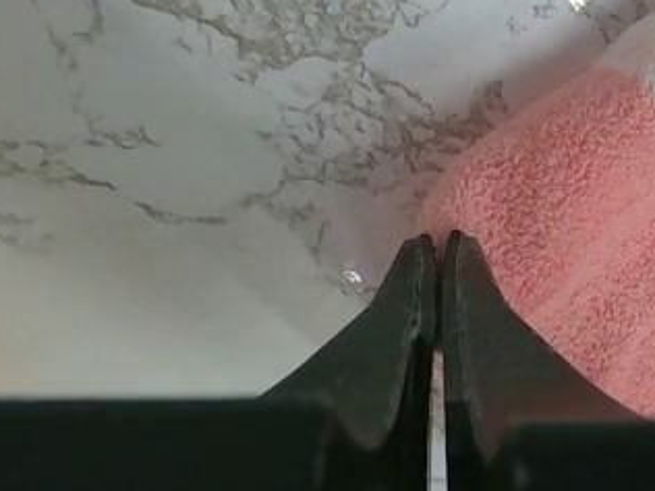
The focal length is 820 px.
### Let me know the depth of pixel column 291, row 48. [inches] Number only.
6.0

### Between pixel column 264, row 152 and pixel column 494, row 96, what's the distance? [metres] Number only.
0.048

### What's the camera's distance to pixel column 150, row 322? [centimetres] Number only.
17.7

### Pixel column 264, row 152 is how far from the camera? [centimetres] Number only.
16.2

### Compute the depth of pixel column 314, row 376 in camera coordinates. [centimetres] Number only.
8.8

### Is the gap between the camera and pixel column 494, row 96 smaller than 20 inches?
yes

